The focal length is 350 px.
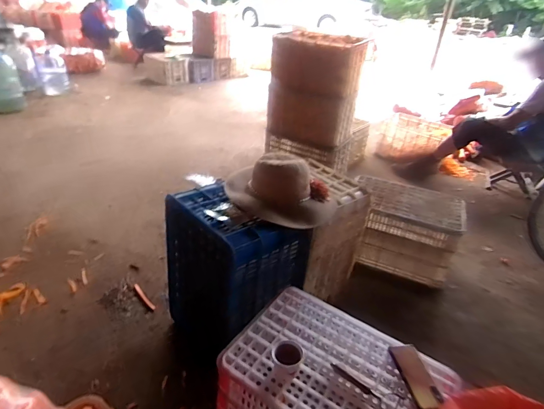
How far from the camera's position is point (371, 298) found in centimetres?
138.7

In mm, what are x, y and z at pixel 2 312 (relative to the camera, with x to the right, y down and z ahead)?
(-931, 374, 1206)

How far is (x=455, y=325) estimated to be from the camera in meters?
1.333

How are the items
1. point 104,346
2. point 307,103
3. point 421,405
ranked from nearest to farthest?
point 421,405 → point 104,346 → point 307,103

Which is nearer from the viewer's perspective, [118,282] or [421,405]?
[421,405]

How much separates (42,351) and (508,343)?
62.02 inches

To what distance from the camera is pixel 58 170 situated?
7.589ft

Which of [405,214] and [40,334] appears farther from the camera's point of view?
[405,214]

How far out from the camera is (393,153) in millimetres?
2650

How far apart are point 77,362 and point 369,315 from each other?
1.013 metres

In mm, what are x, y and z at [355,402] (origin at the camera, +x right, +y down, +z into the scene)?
(184, 435, 768)

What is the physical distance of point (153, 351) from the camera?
116.9 centimetres

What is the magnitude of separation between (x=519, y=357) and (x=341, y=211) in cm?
84.5

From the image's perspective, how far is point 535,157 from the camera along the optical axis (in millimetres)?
1554

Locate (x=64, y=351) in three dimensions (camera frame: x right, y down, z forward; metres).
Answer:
(-0.656, 0.466, 1.106)

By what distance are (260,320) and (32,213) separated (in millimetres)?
1488

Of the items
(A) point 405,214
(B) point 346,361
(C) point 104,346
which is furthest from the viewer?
(A) point 405,214

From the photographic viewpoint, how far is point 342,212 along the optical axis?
42.55 inches

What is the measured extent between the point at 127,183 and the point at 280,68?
110.5 cm

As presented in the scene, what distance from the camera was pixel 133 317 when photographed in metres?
1.245

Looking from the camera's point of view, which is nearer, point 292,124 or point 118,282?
point 118,282

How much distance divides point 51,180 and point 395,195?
192.5cm

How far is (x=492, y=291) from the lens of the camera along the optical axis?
1.512 m
